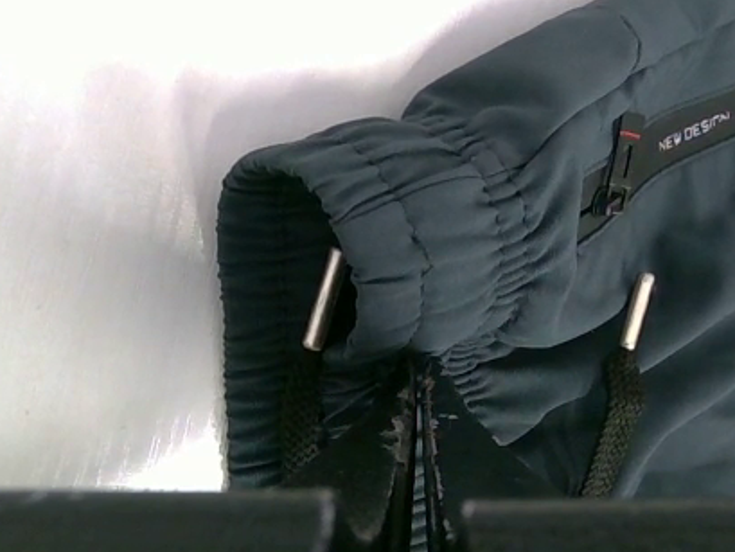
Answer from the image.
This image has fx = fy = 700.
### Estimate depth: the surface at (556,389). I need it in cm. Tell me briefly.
The range from the camera to the surface at (556,389) is 19.6 cm.

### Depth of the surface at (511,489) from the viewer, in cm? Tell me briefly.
Relative to the camera, the surface at (511,489) sits at a depth of 8.2 cm.

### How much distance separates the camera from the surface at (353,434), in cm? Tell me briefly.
The distance from the camera to the surface at (353,434) is 10.6 cm.

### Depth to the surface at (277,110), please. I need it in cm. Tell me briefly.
Relative to the camera, the surface at (277,110) sits at a depth of 14.1 cm.

